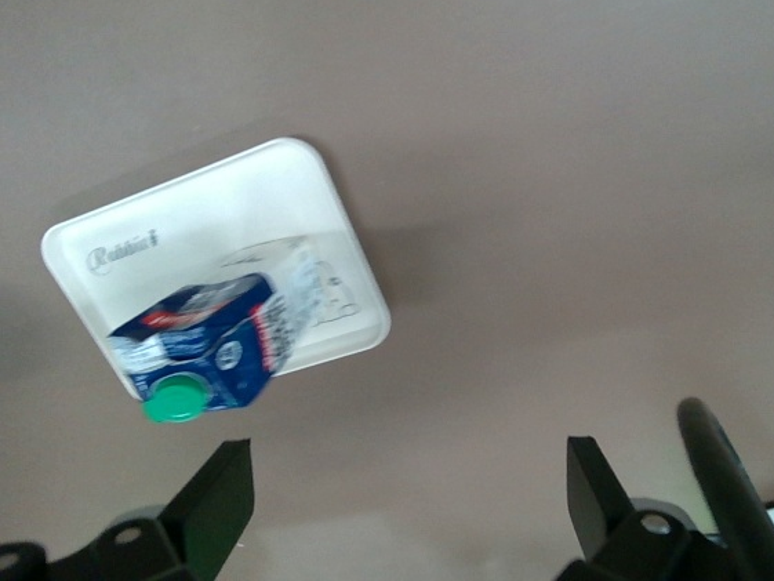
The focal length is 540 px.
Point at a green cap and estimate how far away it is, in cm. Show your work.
Position in the image: (180, 400)
Opposite edges: (151, 398), (207, 398)
Span in pixels = 207 − 151 = 56 px
True span ≈ 3.3 cm
Distance from the camera = focal length × true span / span in pixels = 540 × 3.3 / 56 = 31.8 cm
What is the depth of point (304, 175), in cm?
47.0
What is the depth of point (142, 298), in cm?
52.5
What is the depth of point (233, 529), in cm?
13.7
